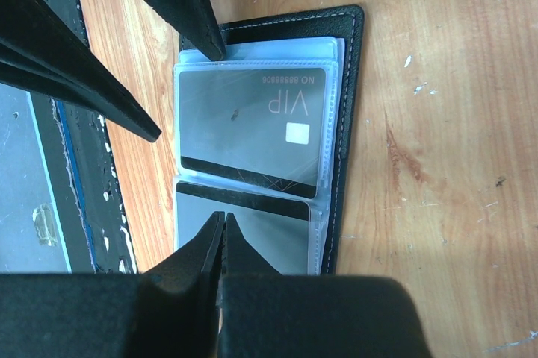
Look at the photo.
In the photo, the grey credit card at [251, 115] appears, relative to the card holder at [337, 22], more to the left.
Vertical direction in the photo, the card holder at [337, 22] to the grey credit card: down.
